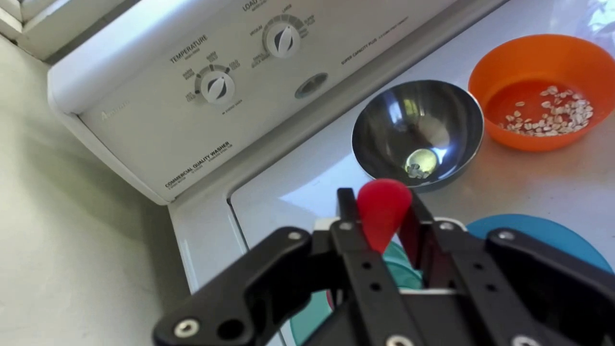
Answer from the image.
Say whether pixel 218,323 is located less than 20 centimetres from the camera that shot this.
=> yes
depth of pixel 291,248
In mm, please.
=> Approximately 112 millimetres.
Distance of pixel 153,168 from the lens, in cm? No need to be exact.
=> Approximately 44 centimetres.
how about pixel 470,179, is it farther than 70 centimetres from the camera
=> no
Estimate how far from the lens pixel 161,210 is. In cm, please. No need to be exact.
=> The camera is 59 centimetres from pixel 161,210.
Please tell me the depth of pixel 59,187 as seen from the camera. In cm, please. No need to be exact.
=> It's 43 centimetres away.
